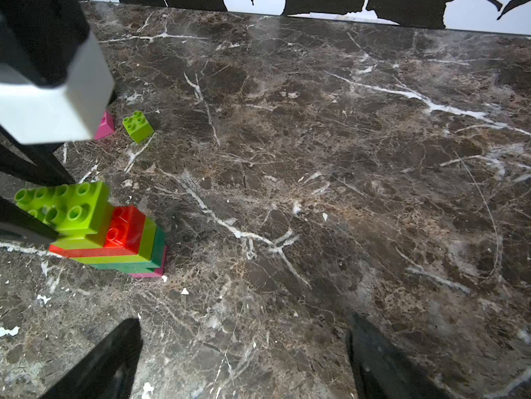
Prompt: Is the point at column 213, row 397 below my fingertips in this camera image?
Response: Yes.

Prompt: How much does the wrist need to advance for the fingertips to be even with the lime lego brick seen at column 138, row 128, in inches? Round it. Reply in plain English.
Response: Along the gripper's pointing direction, the lime lego brick seen at column 138, row 128 lies ahead of the fingertips by 11 inches.

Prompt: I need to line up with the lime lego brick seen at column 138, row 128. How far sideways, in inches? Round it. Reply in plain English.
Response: Compared with the fingertips, the lime lego brick seen at column 138, row 128 sits off to the side by 6 inches left.

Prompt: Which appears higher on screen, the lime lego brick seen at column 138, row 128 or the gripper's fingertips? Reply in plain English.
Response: The lime lego brick seen at column 138, row 128 is higher in the camera image.

